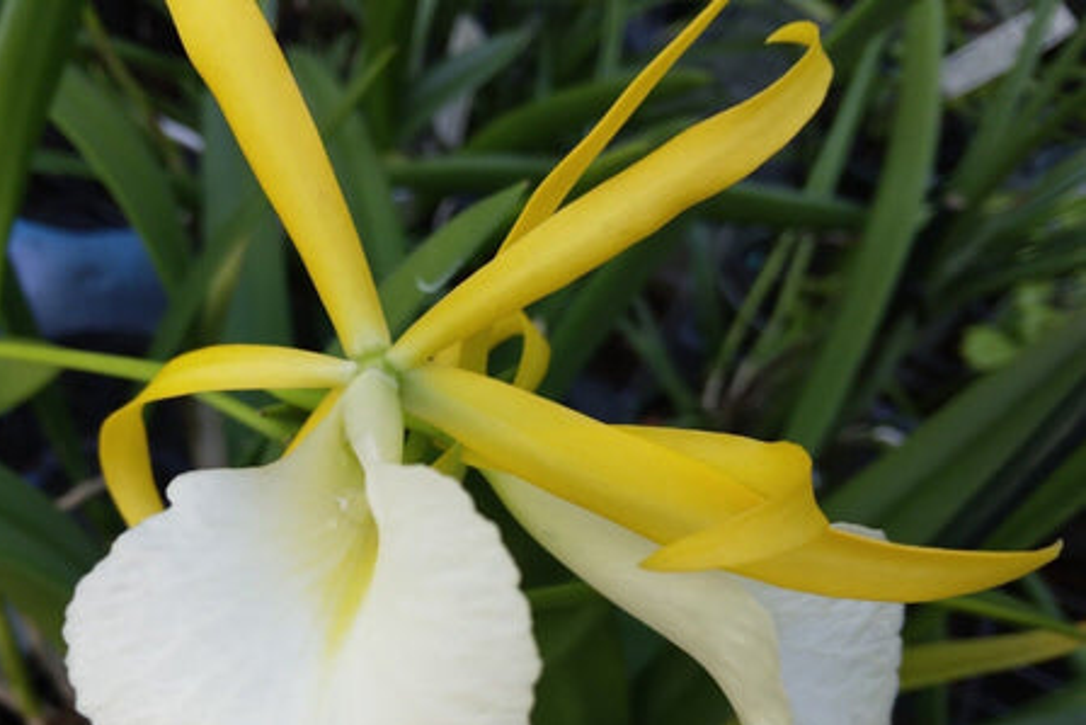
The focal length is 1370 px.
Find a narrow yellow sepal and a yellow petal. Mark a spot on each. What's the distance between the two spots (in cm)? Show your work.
Narrow yellow sepal: pixel (626, 207), depth ≈ 13.8 cm
Yellow petal: pixel (687, 495), depth ≈ 12.8 cm
Difference across the image ≈ 2.9 cm
Depth difference = 13.8 − 12.8 = 1.0 cm
Distance = √(difference across the image² + depth difference²) = √(2.9² + 1.0²) = 3.1 cm
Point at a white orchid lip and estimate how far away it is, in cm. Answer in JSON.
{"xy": [313, 653], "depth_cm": 13.6}
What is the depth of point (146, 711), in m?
0.132
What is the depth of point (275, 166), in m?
0.146
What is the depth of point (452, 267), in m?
0.176
